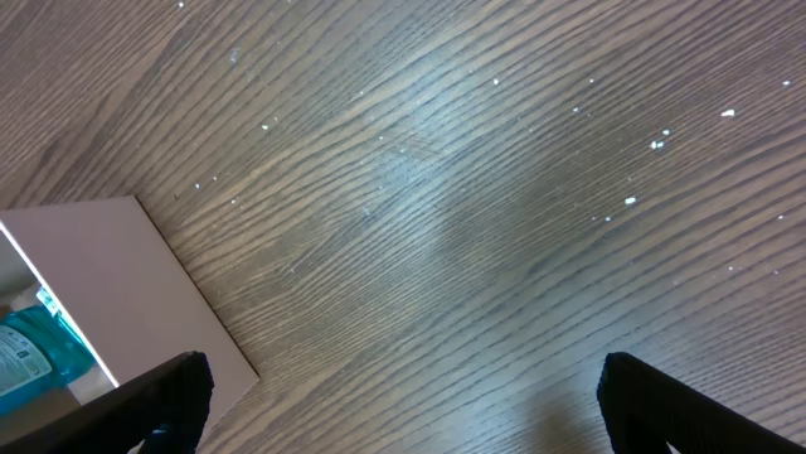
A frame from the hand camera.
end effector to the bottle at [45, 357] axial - 18.2 centimetres
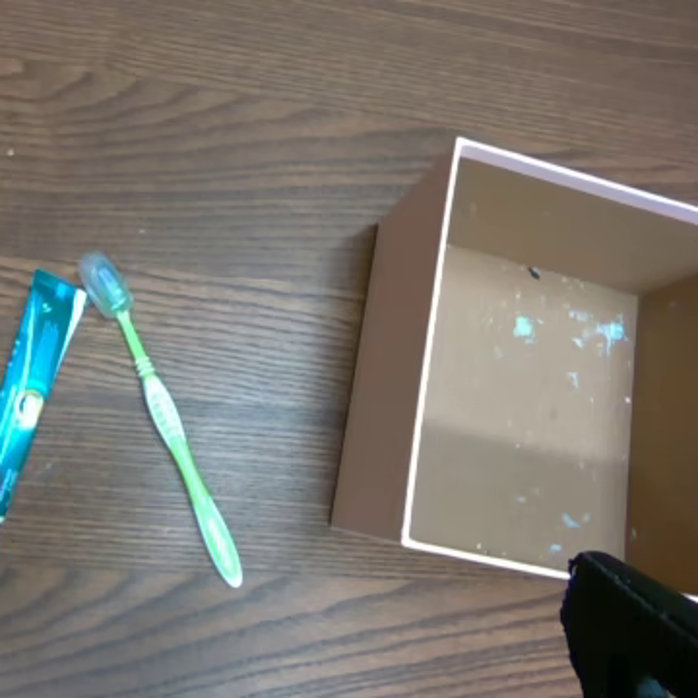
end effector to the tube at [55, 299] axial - 23.5 centimetres
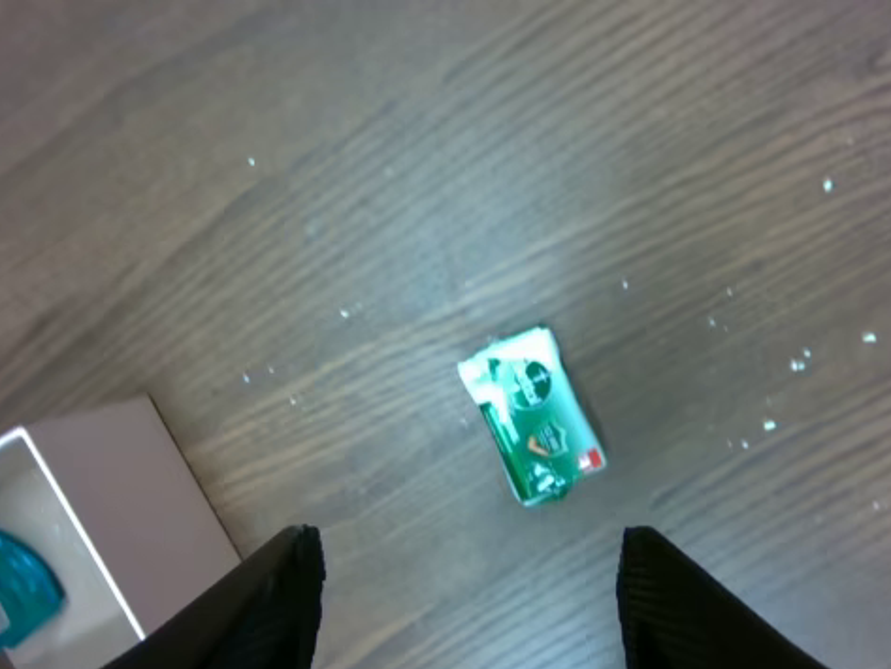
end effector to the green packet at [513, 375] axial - 22.8 centimetres
